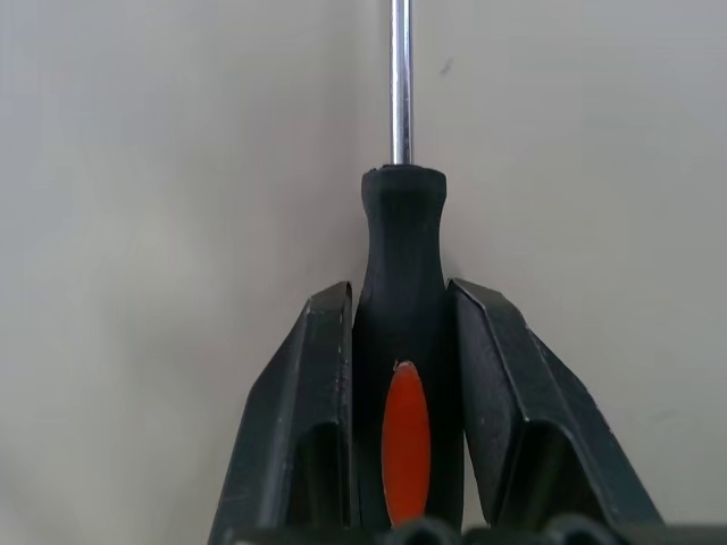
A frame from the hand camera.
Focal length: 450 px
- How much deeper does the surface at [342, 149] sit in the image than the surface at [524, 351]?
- Approximately 2.9 centimetres.
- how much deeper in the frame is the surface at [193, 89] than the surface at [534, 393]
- Roughly 3.4 centimetres farther from the camera.
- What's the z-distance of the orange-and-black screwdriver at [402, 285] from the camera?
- About 8.3 centimetres from the camera.
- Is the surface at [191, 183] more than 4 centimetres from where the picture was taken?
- yes
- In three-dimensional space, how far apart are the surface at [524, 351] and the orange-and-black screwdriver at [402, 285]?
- Approximately 2.5 centimetres.
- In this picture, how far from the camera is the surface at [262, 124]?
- Somewhere near 9.6 centimetres.
